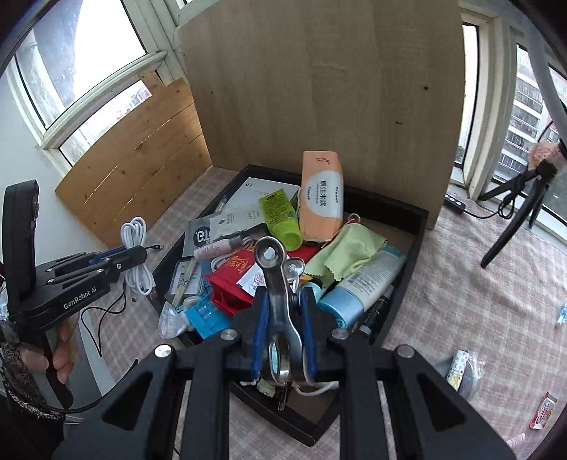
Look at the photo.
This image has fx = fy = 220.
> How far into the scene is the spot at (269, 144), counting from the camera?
Roughly 39.1 centimeters
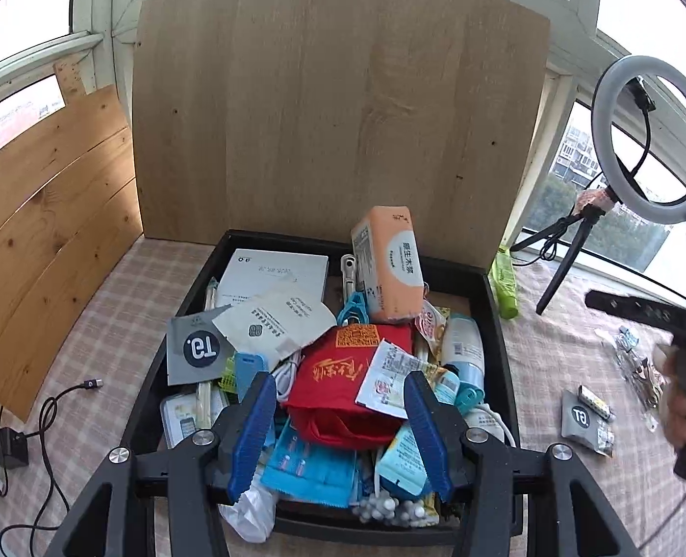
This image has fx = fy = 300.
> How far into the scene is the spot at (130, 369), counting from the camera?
Roughly 26.9 centimeters
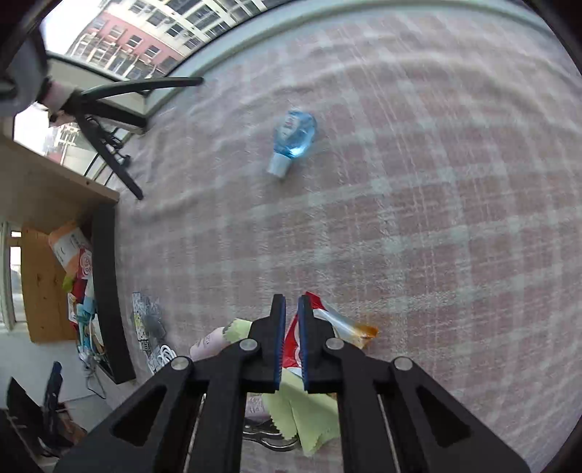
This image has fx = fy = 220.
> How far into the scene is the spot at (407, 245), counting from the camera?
Roughly 16.9 centimeters
